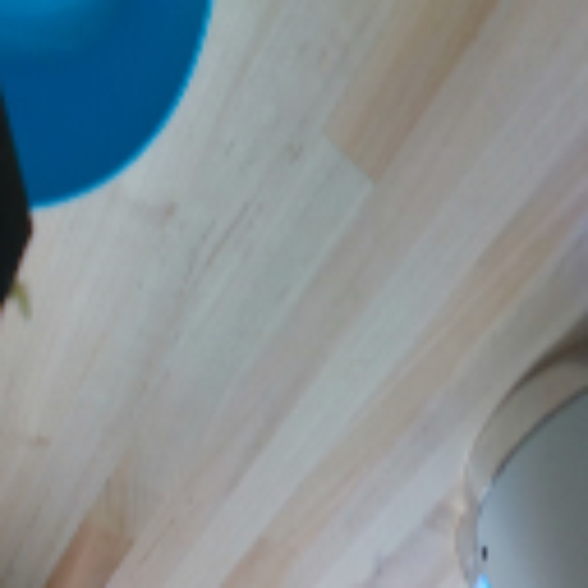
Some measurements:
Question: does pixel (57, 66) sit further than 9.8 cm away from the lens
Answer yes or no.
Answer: Yes

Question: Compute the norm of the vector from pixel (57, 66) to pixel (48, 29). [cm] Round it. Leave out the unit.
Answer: 1

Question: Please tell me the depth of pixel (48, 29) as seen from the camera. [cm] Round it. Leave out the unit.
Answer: 18

